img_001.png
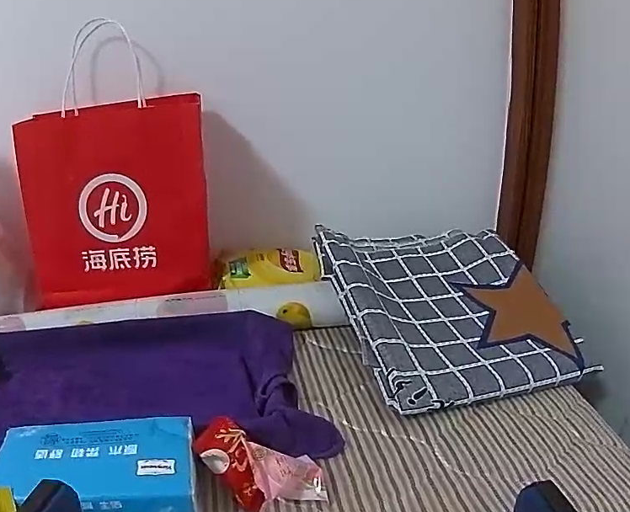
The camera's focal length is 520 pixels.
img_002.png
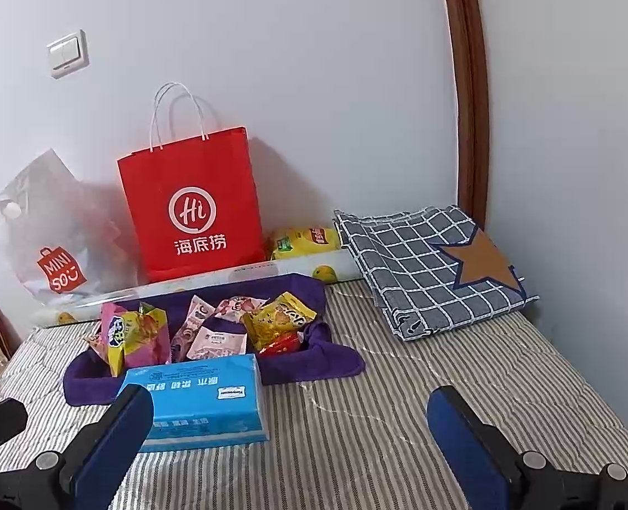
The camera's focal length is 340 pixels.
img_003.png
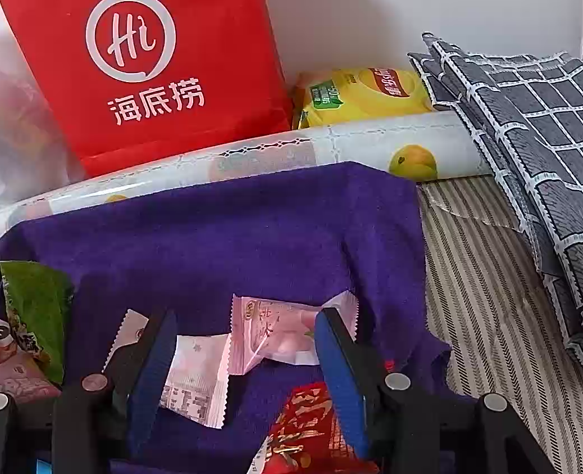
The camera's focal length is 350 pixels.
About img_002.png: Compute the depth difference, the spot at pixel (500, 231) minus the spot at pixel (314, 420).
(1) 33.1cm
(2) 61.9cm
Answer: 1
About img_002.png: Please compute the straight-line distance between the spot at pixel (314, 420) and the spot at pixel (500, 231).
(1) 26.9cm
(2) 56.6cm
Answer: 2
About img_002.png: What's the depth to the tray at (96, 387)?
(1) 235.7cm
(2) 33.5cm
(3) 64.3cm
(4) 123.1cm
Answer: 2
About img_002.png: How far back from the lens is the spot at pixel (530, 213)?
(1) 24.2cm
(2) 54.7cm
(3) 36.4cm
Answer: 2
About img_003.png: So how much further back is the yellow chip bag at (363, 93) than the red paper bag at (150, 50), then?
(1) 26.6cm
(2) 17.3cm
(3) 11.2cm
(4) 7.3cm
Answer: 4
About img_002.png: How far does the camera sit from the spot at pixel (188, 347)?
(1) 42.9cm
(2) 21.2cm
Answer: 1
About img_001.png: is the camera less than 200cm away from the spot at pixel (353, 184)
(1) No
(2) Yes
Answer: 2
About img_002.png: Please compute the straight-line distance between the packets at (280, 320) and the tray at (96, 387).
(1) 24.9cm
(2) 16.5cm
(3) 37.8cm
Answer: 1
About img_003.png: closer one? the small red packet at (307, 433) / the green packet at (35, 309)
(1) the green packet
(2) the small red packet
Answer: 2
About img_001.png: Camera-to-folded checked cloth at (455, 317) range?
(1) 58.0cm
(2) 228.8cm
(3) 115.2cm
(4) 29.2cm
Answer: 1
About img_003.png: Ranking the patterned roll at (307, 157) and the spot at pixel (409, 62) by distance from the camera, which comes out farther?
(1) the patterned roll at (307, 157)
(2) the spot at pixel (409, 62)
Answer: 2
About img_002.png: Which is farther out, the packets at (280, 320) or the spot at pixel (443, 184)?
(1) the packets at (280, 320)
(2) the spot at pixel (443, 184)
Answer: 2
